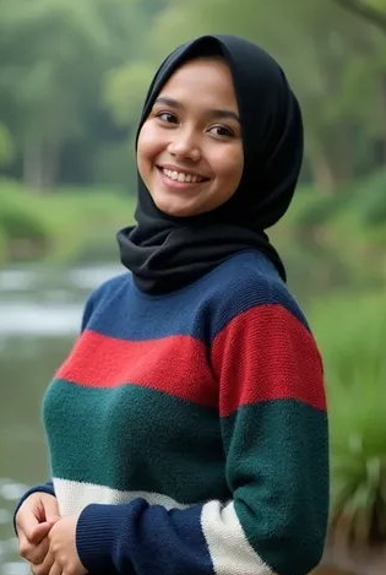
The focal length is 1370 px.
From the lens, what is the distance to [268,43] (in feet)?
118

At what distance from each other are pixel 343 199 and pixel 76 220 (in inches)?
455

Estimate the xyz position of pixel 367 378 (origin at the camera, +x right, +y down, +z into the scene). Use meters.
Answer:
(0.72, 0.38, 5.71)

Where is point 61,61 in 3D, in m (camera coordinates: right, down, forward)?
(-4.33, -7.45, 45.24)

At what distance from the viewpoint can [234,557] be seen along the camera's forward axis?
68.7 inches

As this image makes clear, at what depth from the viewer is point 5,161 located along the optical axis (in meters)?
42.4

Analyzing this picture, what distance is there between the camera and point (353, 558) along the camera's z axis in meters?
5.06

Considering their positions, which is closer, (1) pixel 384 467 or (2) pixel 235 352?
(2) pixel 235 352

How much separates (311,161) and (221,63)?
38616 millimetres

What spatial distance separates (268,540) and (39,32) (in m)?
43.6

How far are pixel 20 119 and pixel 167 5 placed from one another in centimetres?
1407

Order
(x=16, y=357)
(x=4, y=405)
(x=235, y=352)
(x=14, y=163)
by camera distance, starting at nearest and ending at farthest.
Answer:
(x=235, y=352)
(x=4, y=405)
(x=16, y=357)
(x=14, y=163)

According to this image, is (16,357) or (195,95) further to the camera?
(16,357)

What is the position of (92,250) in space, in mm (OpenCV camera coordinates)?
(-1818, -665, 24774)

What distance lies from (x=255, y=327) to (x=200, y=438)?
174 mm

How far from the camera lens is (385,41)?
29906 millimetres

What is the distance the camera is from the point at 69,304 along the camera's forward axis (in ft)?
47.6

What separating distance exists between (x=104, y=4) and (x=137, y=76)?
10.7 meters

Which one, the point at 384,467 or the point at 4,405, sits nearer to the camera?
the point at 384,467

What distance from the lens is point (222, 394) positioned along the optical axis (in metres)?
1.74

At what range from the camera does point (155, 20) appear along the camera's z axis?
174 ft

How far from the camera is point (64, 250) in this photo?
25.4m

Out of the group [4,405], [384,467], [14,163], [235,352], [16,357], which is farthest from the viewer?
[14,163]
